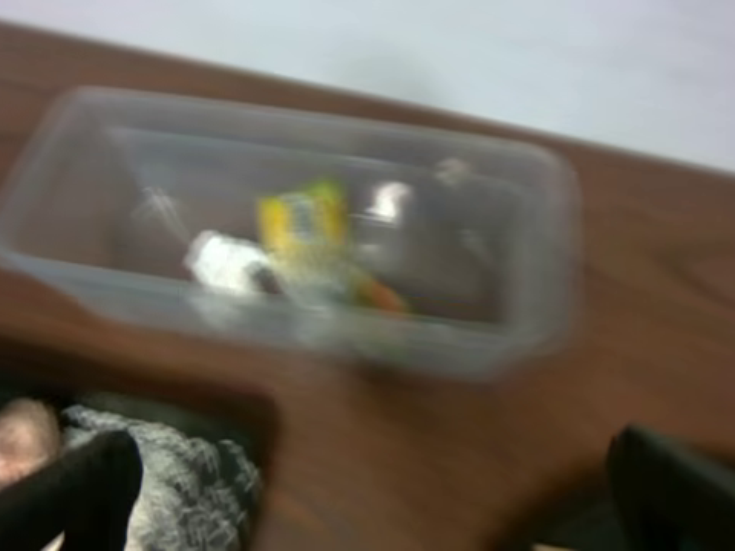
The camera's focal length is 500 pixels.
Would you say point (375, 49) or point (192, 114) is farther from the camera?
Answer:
point (375, 49)
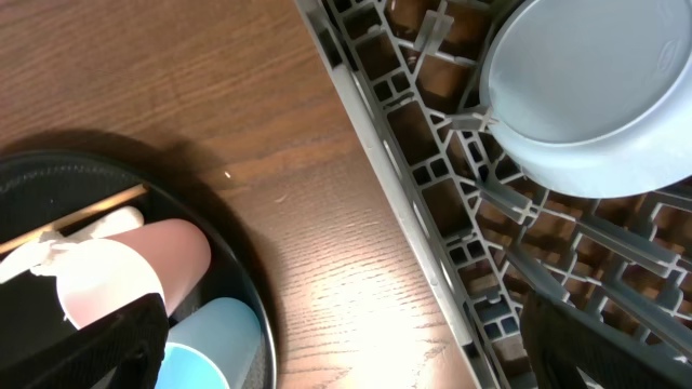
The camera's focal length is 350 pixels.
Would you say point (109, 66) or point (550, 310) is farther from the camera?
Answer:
point (109, 66)
